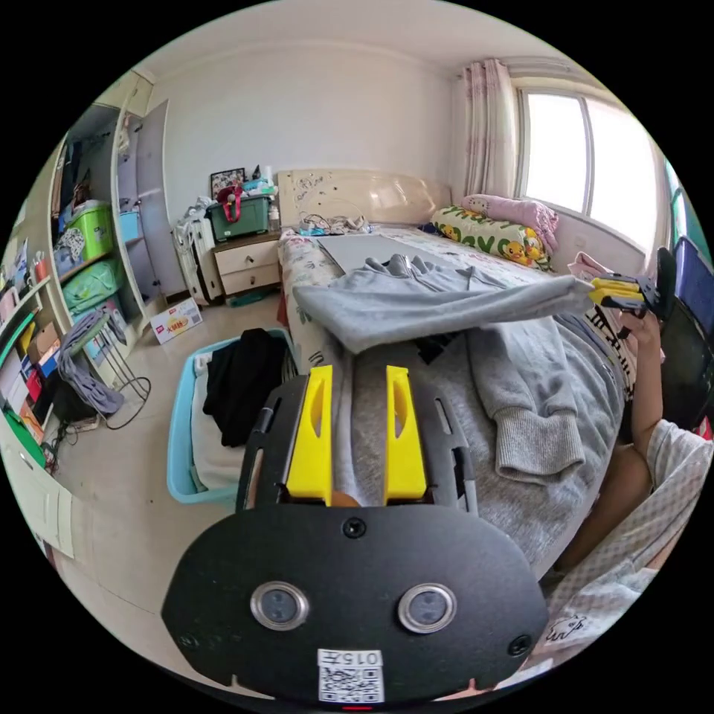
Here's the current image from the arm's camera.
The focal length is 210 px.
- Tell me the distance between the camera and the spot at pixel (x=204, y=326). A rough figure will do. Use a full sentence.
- The estimated depth of the spot at pixel (x=204, y=326) from the camera is 2.2 m.
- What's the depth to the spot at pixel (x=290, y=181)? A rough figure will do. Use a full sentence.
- The estimated depth of the spot at pixel (x=290, y=181) from the camera is 2.4 m.
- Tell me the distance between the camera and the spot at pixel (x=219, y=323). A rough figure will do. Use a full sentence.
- The distance from the camera to the spot at pixel (x=219, y=323) is 2.3 m.
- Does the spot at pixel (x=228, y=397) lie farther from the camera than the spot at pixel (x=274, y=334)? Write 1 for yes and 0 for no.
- 0
